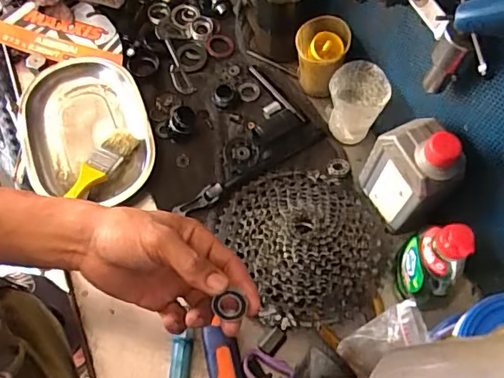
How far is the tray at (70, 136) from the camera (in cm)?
65.5
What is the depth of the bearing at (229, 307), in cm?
38.7
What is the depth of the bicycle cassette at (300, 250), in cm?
57.6
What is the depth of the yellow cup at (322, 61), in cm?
66.9
